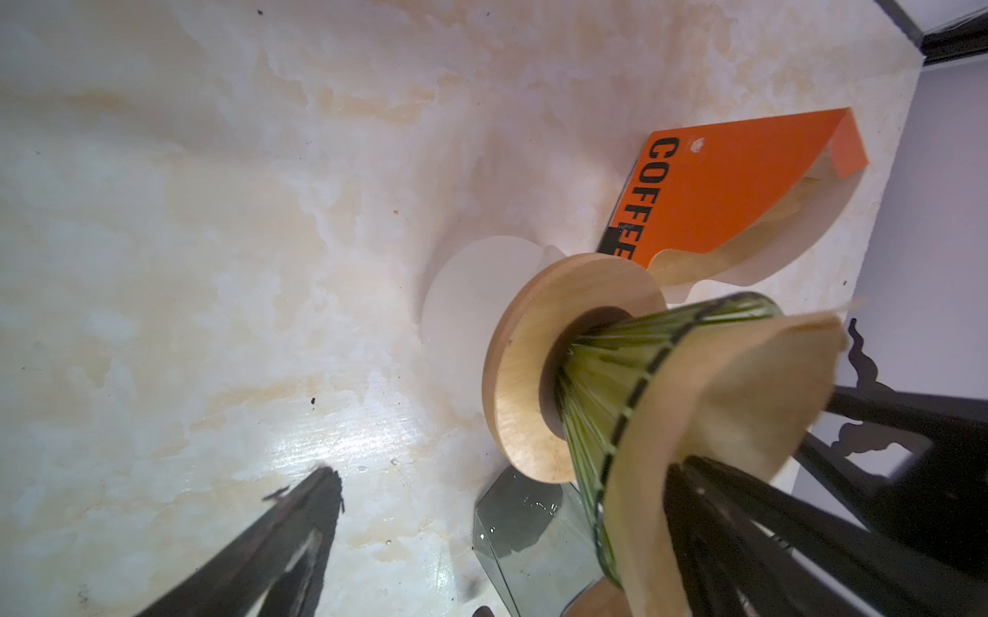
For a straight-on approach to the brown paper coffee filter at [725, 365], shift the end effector 0.05 m right and 0.04 m up.
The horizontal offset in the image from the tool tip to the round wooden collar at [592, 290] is 0.04 m right.
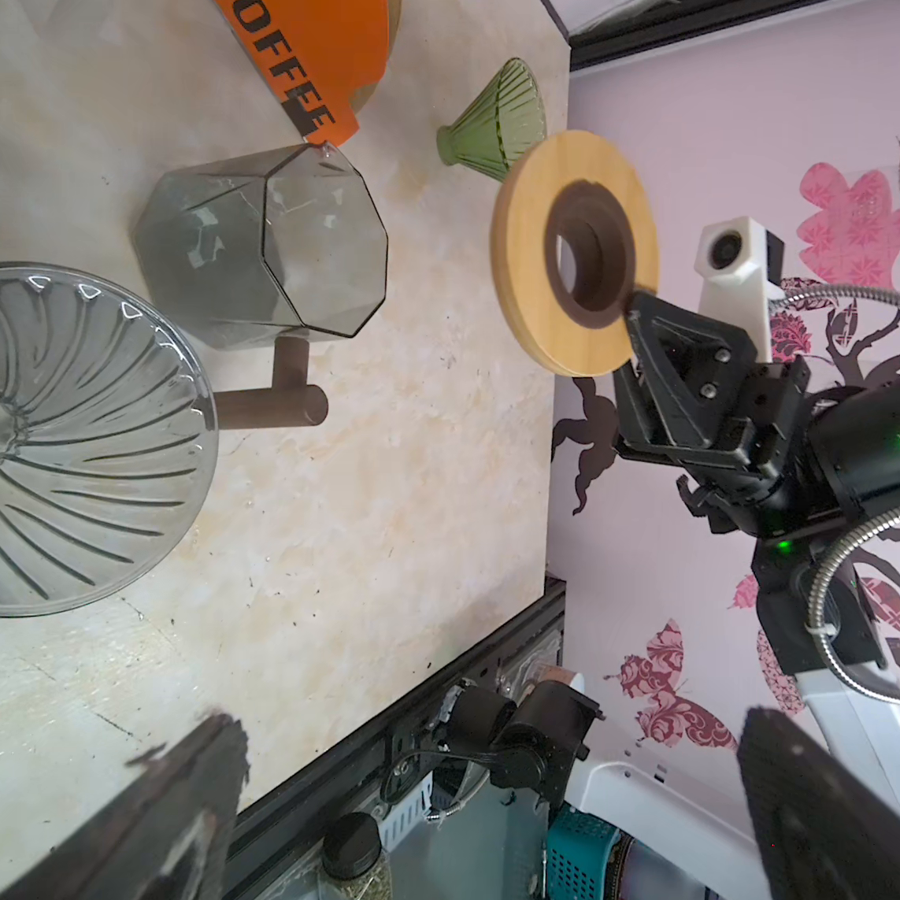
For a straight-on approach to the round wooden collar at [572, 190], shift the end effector 0.04 m right and 0.08 m up.
